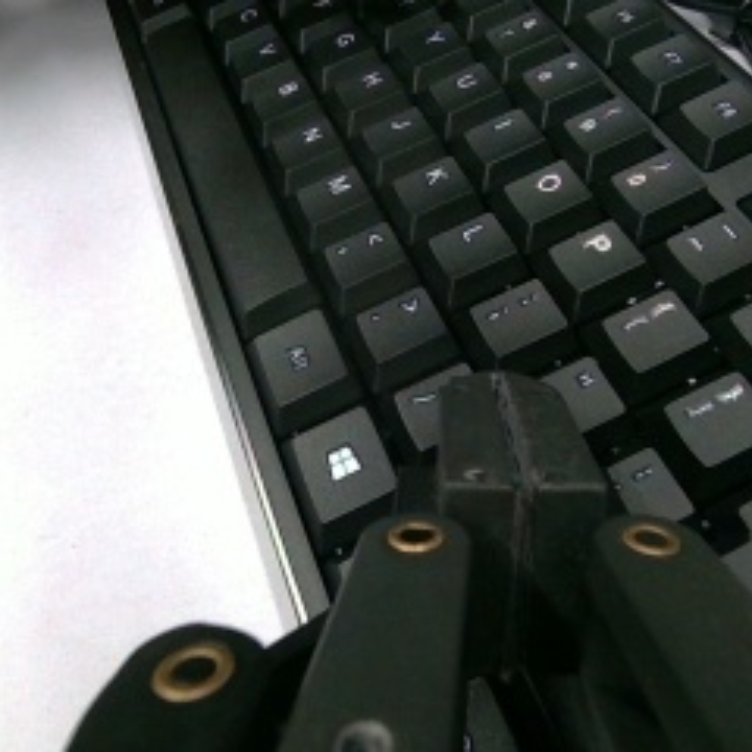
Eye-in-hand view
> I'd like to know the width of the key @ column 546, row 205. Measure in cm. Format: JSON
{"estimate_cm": 1.7}
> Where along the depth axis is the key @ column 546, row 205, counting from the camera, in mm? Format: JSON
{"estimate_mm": 134}
